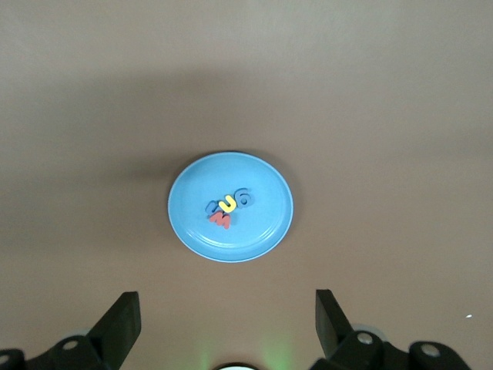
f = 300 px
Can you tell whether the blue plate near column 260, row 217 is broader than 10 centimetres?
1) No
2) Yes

2

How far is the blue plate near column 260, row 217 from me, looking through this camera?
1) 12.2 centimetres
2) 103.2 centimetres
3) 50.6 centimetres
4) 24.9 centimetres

3

